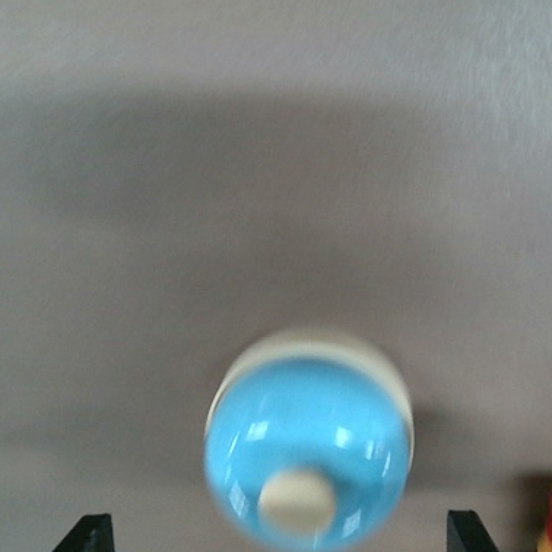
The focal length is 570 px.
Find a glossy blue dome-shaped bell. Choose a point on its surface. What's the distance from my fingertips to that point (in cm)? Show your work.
Where the fingertips would meet: pixel (280, 522), depth: about 16.4 cm
Glossy blue dome-shaped bell: pixel (308, 424), depth: about 14.5 cm
Ahead = object depth - fingertip depth = 14.5 - 16.4 = -1.9 cm
Right of the fingertips: about 0.9 cm
Down from the fingertips: about -3.2 cm
Total distance = sqrt(ahead^2 + right^2 + down^2) = sqrt((-1.9)^2 + 0.9^2 + (-3.2)^2) = 3.8 cm
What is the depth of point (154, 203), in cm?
16.5
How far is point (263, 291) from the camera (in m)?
0.171
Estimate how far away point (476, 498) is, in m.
0.187
